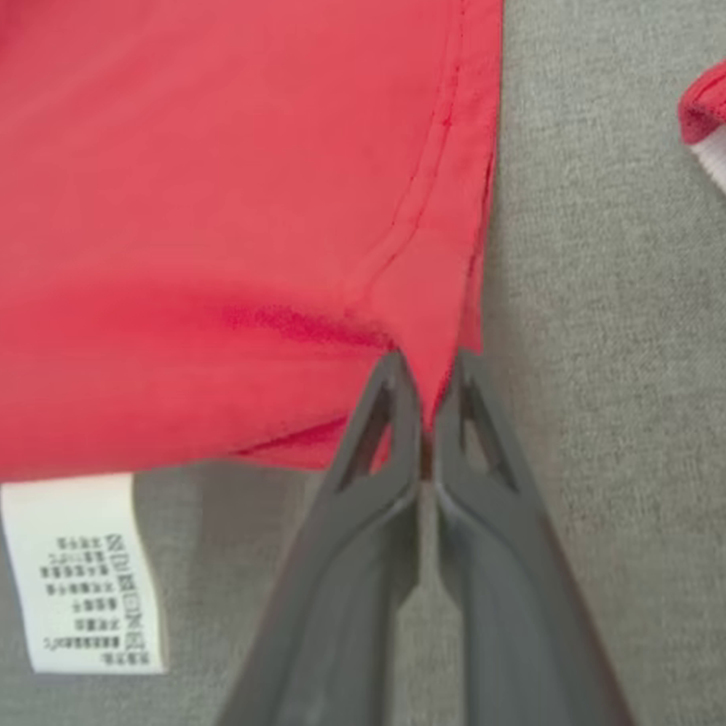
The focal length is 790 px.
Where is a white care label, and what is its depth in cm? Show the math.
Pixel: (83, 575)
Edges: (63, 480), (102, 674)
Size in the image = √((102 - 63)² + (674 - 480)²) = 198 px
Physical size ≈ 3.0 cm
Distance from the camera = focal length · physical size / size in the image = 790 · 3.0 / 198 = 12.0 cm
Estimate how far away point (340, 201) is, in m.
0.191
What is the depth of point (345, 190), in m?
0.194
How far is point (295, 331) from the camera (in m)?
0.165
